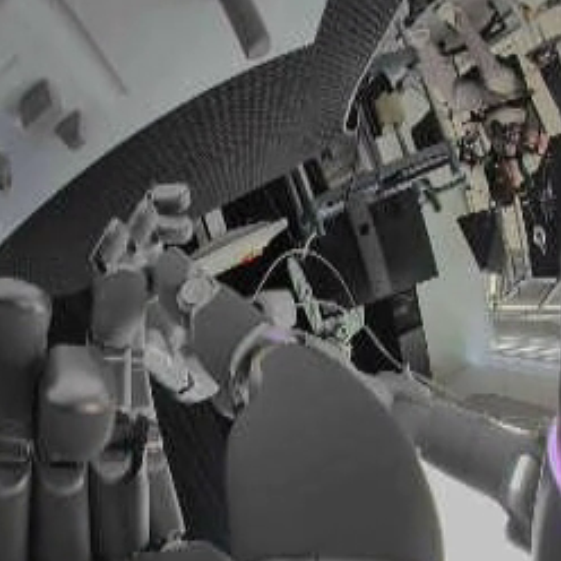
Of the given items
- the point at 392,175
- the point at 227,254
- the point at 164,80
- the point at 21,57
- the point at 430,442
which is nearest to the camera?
the point at 21,57

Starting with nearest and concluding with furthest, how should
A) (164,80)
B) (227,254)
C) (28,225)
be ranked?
1. (164,80)
2. (28,225)
3. (227,254)

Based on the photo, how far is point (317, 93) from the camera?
1.229 ft

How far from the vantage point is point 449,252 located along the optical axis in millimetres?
2837

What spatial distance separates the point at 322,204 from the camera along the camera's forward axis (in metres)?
1.16

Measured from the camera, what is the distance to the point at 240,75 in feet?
0.86

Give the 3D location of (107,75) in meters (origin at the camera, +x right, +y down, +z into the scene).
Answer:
(-0.099, -0.112, 0.160)

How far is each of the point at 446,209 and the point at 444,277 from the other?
0.51 metres

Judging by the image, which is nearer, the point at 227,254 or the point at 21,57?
the point at 21,57

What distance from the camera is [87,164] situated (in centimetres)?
23.4

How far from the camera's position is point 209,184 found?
48.7cm

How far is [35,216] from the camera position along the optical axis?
23.8 cm

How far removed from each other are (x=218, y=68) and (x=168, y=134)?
86 millimetres

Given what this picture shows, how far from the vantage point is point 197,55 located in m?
0.20

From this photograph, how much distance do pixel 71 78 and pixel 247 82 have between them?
17.3cm

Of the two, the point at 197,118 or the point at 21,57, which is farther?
the point at 197,118

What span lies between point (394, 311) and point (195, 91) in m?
2.91

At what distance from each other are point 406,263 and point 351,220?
0.24 metres

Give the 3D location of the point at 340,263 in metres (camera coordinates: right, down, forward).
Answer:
(0.238, -0.057, 1.228)

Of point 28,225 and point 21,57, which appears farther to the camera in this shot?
point 28,225

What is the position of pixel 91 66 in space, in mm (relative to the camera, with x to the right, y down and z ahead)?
(-100, -109, 144)

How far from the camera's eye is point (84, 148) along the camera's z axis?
0.690ft

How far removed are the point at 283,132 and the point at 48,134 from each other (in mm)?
332
